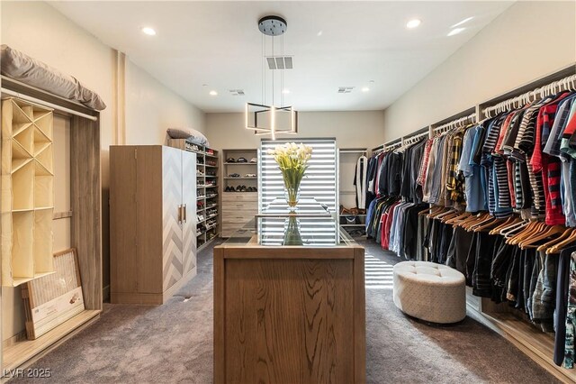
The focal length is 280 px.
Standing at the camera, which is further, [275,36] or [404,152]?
[404,152]

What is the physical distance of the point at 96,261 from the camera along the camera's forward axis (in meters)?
2.75

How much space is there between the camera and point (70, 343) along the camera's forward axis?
2.30m

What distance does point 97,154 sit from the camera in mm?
2732

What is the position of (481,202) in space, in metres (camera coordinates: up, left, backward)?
(-0.09, -1.68, -2.46)

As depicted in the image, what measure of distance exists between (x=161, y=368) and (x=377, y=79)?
447cm

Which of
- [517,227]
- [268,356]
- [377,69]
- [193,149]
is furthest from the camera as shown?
[193,149]

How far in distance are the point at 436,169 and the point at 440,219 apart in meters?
0.55

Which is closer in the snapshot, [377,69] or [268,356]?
[268,356]

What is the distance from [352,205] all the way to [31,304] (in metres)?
5.56

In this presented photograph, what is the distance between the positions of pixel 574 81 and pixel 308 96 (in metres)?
3.88

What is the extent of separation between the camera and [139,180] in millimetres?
3092

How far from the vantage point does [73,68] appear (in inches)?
108

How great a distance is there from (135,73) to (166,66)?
410mm

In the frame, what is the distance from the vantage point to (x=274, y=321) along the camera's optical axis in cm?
152

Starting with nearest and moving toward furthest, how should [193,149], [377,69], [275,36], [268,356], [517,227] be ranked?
[268,356] < [517,227] < [275,36] < [377,69] < [193,149]

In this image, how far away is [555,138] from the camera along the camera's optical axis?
64.1 inches

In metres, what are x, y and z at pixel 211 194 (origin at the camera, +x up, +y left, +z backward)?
(-0.05, 1.64, -6.03)

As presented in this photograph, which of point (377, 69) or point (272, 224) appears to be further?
point (377, 69)

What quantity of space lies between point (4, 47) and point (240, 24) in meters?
1.84

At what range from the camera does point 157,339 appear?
2375 mm

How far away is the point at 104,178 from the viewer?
129 inches

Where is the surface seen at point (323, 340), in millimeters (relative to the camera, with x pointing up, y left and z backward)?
(-794, -191, -1515)
